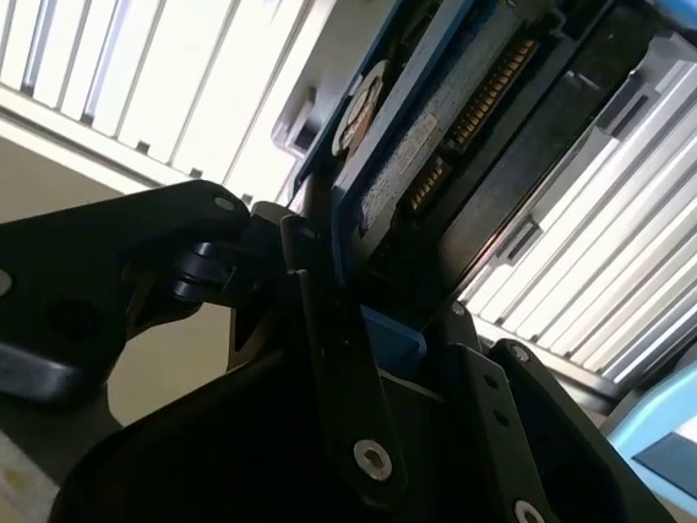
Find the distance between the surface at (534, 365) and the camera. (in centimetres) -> Somewhere near 11.5 centimeters.
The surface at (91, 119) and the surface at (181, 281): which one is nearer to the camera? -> the surface at (181, 281)
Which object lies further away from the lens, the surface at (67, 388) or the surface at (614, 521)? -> That's the surface at (614, 521).
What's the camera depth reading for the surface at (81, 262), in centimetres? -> 7.7 centimeters, roughly.
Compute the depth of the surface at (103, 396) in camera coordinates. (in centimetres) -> Depth: 7.0 centimeters.
